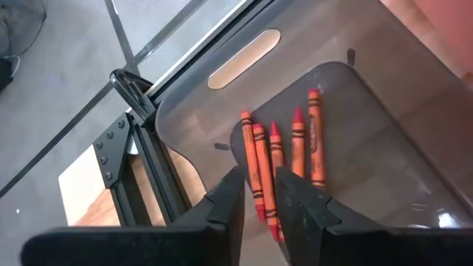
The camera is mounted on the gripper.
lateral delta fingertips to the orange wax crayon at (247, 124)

left: 3 millimeters

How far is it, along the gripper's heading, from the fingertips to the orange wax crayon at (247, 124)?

approx. 104 millimeters

